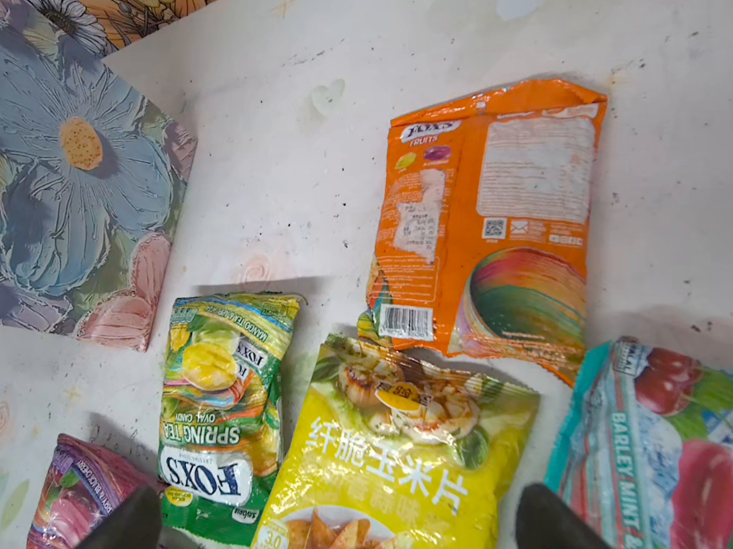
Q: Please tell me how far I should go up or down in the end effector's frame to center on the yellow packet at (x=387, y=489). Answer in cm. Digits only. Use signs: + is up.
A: -10.9
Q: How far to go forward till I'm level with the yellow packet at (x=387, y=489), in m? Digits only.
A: 0.085
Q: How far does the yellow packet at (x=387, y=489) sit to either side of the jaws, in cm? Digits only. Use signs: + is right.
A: 2.3
